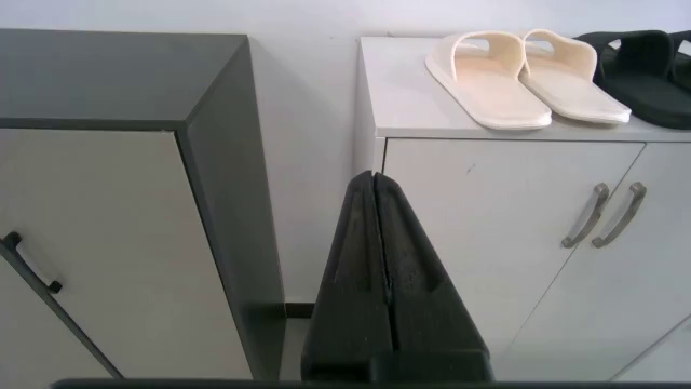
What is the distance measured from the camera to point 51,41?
0.47 m

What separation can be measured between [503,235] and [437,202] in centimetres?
11.0

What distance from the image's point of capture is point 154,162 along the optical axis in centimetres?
35.0

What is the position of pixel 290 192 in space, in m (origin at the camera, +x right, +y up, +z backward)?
(-0.114, 0.015, -0.747)

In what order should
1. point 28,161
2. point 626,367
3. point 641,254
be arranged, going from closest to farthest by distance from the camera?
point 28,161 → point 641,254 → point 626,367

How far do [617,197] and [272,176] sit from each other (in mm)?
562

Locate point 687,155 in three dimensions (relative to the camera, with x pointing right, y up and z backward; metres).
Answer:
(0.367, 0.048, -0.373)

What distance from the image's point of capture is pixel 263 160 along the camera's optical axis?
669 mm

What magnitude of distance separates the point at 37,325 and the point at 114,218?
28.8cm

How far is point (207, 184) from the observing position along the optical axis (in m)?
0.39

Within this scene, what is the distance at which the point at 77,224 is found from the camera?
0.40m

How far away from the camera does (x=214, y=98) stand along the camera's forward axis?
0.41 metres

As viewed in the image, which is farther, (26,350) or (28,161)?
(26,350)

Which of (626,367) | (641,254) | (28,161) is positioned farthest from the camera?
(626,367)

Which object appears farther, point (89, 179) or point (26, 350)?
point (26, 350)

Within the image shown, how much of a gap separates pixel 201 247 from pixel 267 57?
31.8 centimetres

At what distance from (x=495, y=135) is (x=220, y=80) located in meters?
0.32

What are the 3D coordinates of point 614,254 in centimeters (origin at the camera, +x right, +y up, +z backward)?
(37.2, -7.5, -47.9)

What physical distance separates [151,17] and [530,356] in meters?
0.88

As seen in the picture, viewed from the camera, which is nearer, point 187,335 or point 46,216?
point 46,216

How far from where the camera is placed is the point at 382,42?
0.49 meters

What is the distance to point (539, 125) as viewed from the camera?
1.114ft

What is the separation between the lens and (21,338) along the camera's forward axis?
1.774 feet
